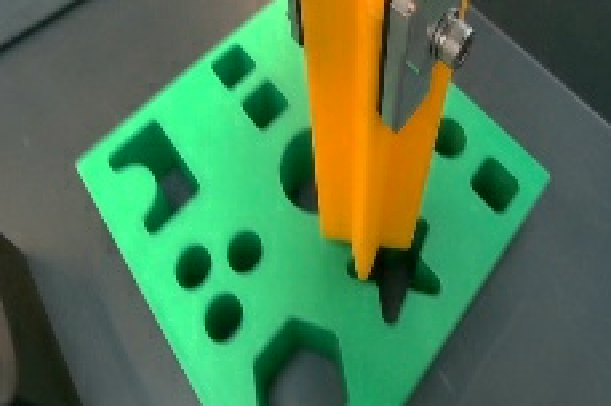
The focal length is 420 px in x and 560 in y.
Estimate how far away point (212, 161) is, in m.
0.285
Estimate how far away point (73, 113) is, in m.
0.361
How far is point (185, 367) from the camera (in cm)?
22.7
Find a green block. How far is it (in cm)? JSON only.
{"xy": [212, 255], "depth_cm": 25.6}
